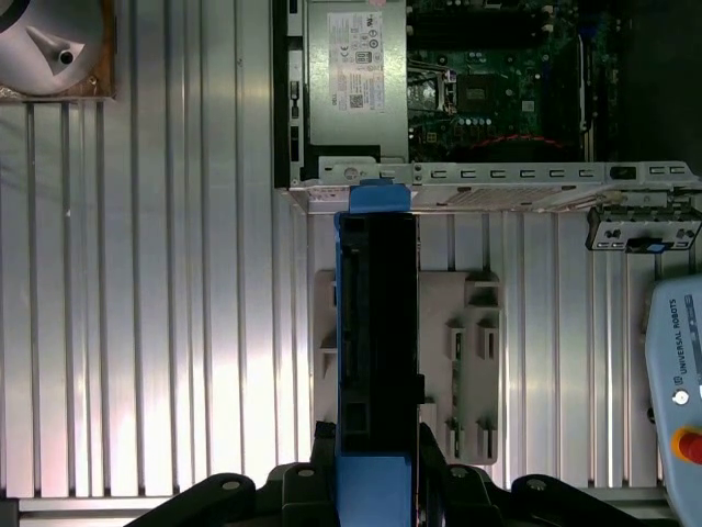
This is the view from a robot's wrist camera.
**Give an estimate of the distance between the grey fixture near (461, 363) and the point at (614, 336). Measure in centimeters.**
Somewhere around 18 centimeters.

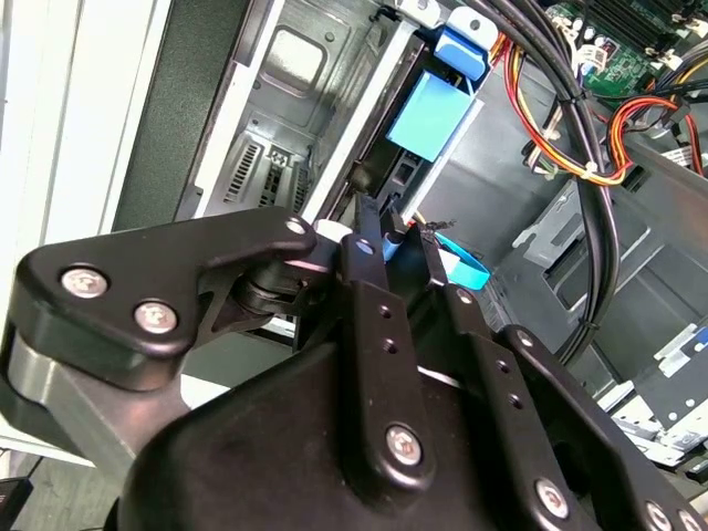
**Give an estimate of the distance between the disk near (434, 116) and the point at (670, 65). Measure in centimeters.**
Somewhere around 21 centimeters.

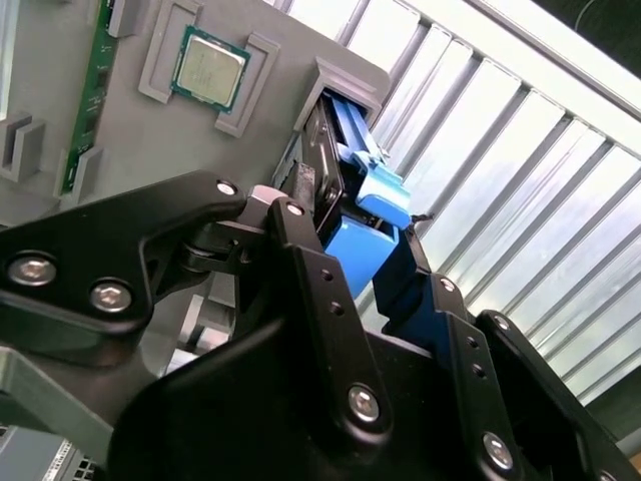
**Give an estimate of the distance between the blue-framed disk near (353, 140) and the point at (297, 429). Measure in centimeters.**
Somewhere around 12 centimeters.

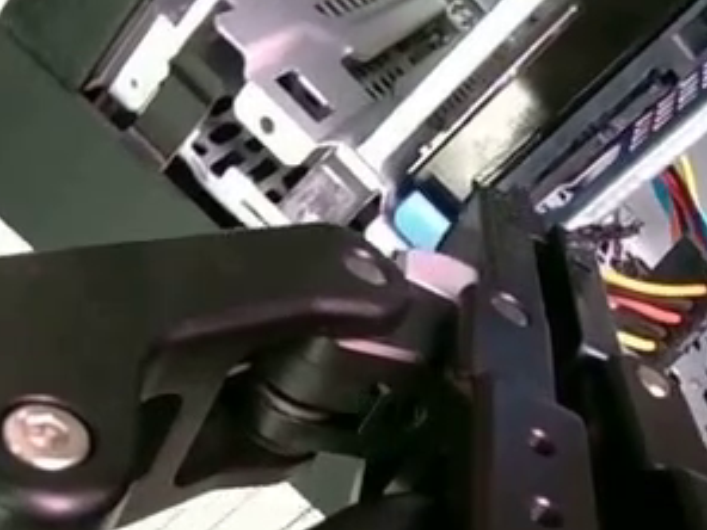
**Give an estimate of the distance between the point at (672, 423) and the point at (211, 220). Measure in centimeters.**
Somewhere around 10 centimeters.

